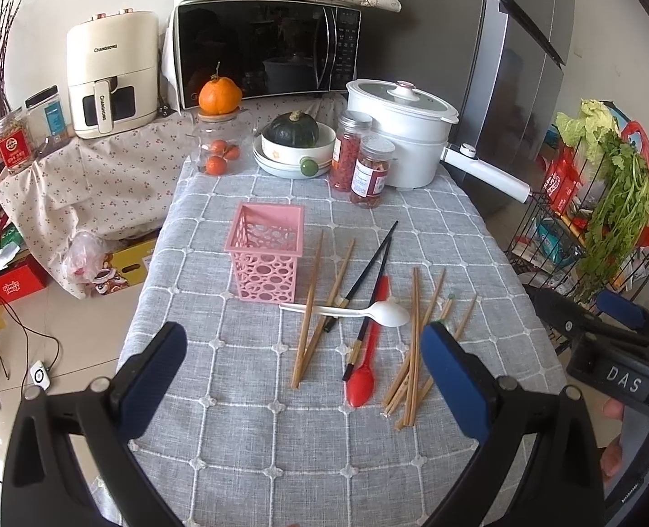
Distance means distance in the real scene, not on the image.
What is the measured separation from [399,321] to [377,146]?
27.0cm

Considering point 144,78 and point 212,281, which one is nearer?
point 212,281

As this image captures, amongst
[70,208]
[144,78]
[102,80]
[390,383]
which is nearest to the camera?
[390,383]

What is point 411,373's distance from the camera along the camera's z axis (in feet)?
0.922

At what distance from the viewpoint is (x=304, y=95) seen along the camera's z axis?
63.7cm

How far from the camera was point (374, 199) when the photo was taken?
476 mm

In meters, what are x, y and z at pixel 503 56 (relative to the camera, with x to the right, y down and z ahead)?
(0.436, -0.468, 0.413)

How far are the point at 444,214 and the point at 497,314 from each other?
0.228 meters

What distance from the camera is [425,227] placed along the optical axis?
0.472m

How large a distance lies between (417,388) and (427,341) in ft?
0.679

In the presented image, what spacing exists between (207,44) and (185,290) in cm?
47.8

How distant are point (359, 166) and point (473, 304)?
28.3 centimetres

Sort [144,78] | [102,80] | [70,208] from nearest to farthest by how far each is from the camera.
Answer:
[102,80] < [144,78] < [70,208]

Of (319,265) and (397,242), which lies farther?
(397,242)

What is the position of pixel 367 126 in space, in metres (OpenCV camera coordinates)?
(0.075, -0.227, 0.422)

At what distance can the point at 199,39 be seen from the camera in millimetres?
373

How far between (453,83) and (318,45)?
0.361 metres

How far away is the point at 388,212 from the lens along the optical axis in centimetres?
49.0

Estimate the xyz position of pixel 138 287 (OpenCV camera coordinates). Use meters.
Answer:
(-0.521, 0.076, 0.658)

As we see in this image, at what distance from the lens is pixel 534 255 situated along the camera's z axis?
485mm

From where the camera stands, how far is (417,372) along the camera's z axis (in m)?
0.285

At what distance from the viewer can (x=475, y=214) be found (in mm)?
529

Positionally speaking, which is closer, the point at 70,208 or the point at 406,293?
the point at 406,293
